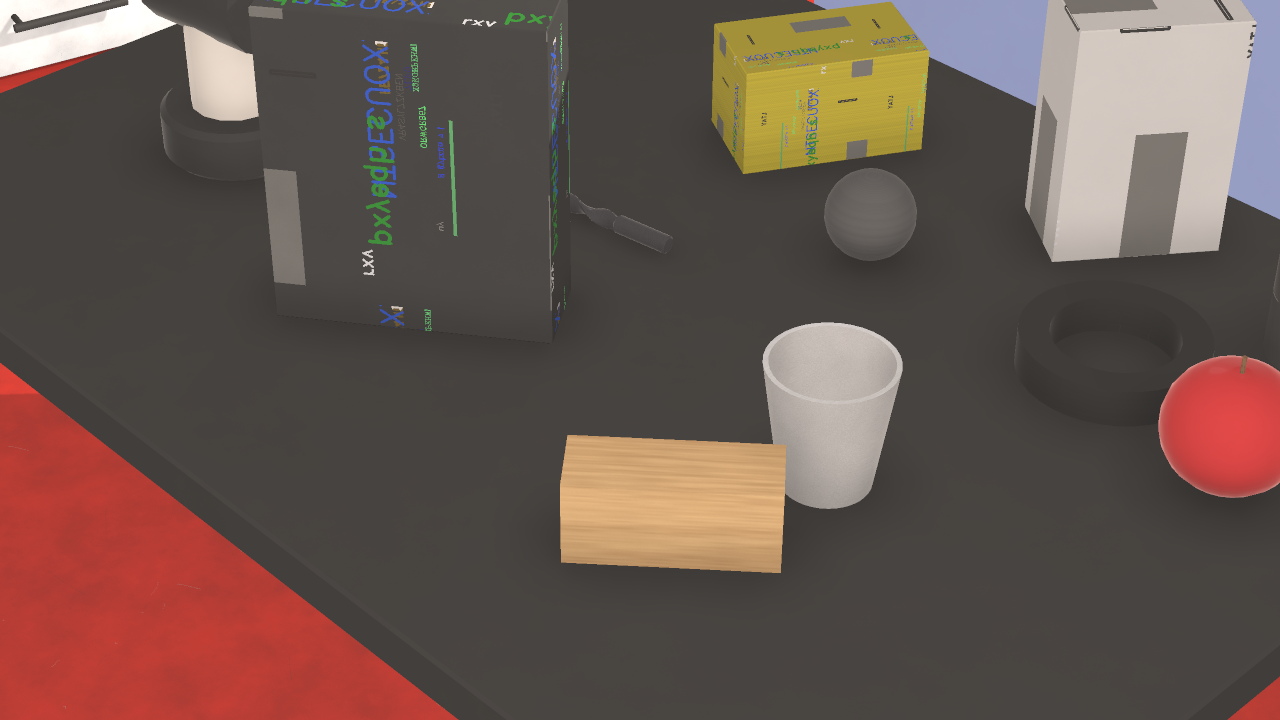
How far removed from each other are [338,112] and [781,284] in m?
0.30

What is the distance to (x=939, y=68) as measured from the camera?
1.74 meters

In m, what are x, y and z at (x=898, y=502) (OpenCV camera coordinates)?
(0.140, 0.077, 1.348)

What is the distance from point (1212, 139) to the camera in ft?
4.93

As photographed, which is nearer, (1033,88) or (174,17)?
(174,17)

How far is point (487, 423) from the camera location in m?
1.40

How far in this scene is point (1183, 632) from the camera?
1264 millimetres

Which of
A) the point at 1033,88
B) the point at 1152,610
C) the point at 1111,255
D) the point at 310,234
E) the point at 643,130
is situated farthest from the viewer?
the point at 1033,88

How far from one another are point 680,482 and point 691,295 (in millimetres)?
251

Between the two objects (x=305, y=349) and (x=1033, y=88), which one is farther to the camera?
(x=1033, y=88)

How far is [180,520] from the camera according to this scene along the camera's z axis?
238.0cm

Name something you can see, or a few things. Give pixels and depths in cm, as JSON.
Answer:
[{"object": "box", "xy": [818, 87], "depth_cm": 159.9}]

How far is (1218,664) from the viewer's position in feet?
4.08

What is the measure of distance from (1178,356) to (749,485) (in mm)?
295

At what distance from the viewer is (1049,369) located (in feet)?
4.62

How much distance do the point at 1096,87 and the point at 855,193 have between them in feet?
0.51

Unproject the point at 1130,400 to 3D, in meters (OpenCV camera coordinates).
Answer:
(0.274, 0.023, 1.394)

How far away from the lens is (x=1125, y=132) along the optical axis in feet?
4.89
